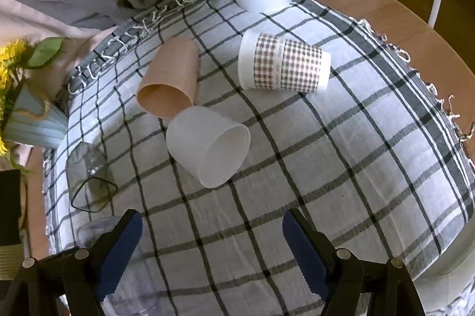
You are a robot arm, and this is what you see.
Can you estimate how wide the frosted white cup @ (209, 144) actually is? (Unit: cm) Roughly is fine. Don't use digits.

Eight centimetres

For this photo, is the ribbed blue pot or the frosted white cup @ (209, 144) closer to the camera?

The frosted white cup

